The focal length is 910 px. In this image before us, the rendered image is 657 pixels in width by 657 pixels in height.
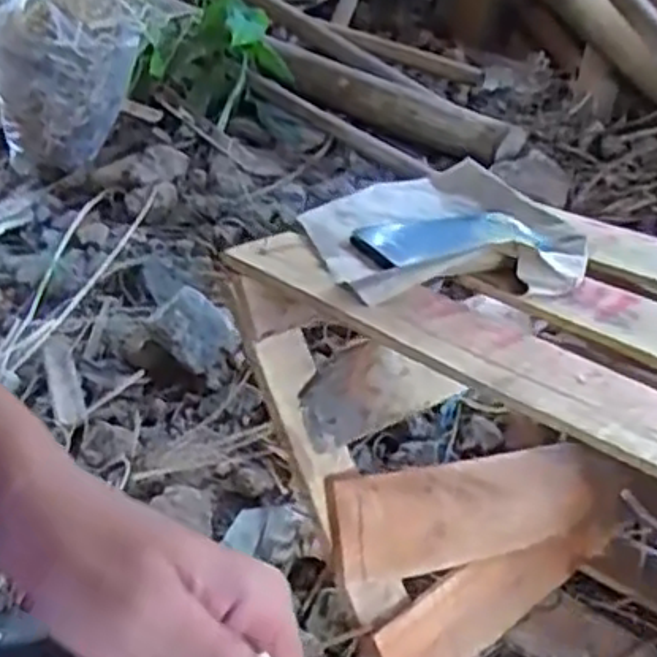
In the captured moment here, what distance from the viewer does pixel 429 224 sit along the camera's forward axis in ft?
2.488

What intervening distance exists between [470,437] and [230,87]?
92.5 centimetres

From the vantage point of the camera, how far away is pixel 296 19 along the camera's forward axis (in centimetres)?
180.0

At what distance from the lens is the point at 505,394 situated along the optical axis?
53.9cm

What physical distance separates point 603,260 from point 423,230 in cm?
14.8

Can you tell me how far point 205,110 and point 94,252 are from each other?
398 millimetres

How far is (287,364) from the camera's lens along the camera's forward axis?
0.698m

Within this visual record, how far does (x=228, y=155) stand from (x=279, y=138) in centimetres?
15.9

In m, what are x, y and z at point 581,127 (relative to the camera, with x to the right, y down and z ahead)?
(0.413, -0.328, 1.485)

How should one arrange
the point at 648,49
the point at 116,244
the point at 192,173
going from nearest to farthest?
the point at 648,49 → the point at 116,244 → the point at 192,173

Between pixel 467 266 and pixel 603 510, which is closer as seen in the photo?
pixel 467 266

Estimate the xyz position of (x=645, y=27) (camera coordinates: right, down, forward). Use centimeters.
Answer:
(38.2, -36.3, 109.7)

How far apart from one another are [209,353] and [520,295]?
47.5cm

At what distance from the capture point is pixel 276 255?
0.687 m

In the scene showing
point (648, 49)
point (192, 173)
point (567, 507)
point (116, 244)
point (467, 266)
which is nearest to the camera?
point (467, 266)

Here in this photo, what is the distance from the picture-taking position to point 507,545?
75.8 cm

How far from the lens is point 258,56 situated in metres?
1.644

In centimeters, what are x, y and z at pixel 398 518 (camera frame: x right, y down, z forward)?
(5.3, 14.6, 70.3)

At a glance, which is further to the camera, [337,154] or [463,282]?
[337,154]

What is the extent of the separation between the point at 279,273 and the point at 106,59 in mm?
858

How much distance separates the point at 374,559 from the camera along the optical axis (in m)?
0.692

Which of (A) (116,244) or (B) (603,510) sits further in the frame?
(A) (116,244)

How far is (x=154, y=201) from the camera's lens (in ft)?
4.354
